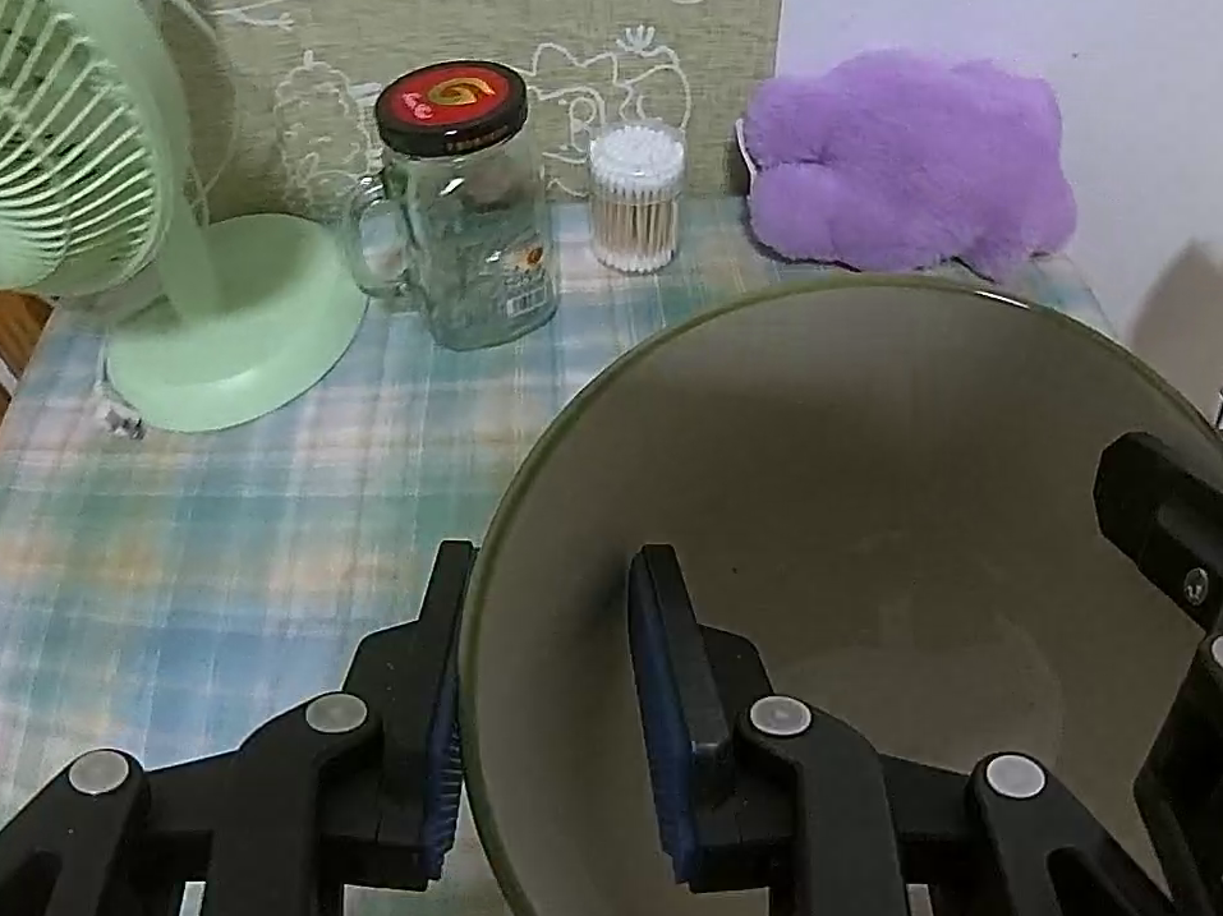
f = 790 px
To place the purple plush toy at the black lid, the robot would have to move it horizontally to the left in the image.
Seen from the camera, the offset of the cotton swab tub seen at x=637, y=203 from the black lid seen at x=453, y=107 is 90 millimeters to the right, 28 millimeters down and 83 millimeters forward.
